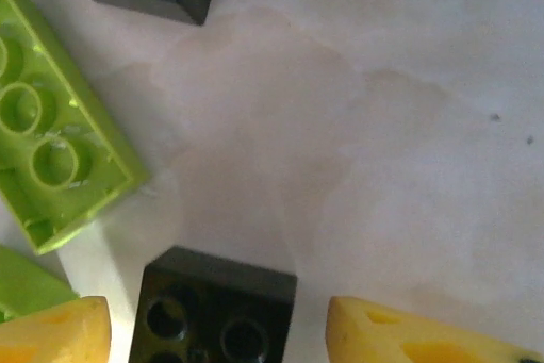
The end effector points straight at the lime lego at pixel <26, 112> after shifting 48 millimetres left and 38 millimetres up.
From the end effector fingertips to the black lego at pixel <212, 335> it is 11 millimetres.
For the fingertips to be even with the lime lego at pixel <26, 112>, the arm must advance 30 millimetres.
